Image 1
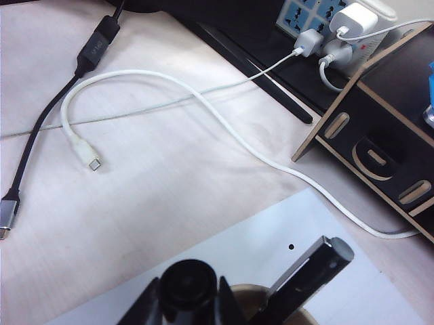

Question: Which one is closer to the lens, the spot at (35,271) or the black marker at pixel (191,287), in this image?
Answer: The black marker at pixel (191,287)

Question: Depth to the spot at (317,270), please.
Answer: 5 inches

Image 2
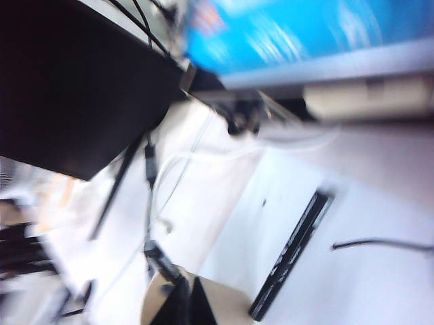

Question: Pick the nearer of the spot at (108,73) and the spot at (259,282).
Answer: The spot at (259,282)

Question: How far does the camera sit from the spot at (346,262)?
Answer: 10 inches

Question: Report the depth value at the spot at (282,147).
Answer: 14 inches

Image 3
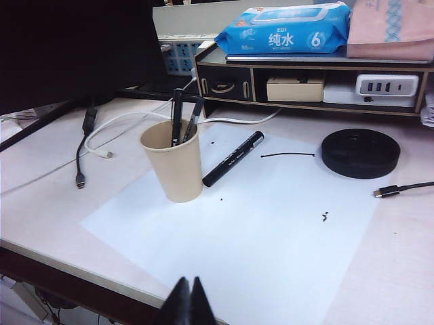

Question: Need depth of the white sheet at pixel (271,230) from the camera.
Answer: 14 inches

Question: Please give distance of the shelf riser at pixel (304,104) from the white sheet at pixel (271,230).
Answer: 9 inches

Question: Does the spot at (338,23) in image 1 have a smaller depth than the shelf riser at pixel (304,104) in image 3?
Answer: Yes

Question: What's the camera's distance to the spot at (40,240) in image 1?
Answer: 8 inches

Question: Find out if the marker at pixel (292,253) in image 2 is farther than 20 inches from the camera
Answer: No

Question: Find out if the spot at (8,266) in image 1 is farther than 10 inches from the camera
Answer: No

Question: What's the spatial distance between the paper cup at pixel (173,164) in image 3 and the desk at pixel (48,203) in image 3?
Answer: 9 inches

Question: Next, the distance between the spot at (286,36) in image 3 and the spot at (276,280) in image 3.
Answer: 14 inches

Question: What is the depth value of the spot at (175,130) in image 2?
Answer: 23 inches

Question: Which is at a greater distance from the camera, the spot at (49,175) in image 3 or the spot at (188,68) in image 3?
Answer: The spot at (188,68) in image 3

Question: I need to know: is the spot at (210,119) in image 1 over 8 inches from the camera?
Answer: Yes

